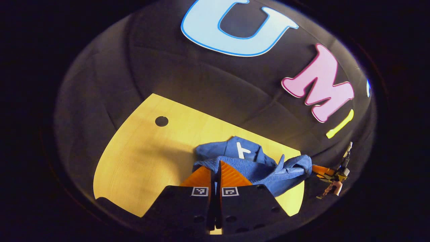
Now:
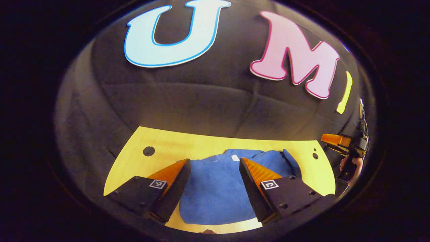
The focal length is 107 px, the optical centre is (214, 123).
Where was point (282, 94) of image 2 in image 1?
[293, 107]
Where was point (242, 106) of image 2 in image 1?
[260, 105]
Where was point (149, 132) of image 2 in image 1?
[163, 101]
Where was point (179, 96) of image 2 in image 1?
[213, 80]
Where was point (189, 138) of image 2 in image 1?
[199, 118]
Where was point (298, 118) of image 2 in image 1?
[295, 129]
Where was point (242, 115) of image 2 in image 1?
[256, 112]
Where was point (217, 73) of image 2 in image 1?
[256, 74]
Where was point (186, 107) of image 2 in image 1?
[214, 91]
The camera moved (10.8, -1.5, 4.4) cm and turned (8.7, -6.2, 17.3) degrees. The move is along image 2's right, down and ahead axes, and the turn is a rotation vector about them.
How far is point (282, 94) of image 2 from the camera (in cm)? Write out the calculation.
In image 1: (293, 107)
Lens distortion: too large to triangulate
Depth ≈ 30.1 cm
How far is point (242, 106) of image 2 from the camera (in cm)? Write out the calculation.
In image 1: (260, 105)
Lens distortion: small
Corrected for the turn = (260, 105) rotated by (-8.7, 6.2, -17.3) degrees = (268, 106)
Disparity in x = 268 − 242 = 26 px
Pixels from centre = 268 − 214 = 54 px
Depth = (focal length × move right − pixels from centre × move ahead) ÷ disparity = (107 × 10.8 − 54 × 4.4) ÷ 26 = (1155.6 − 237.6) ÷ 26 = 918 ÷ 26 = 35.3 cm
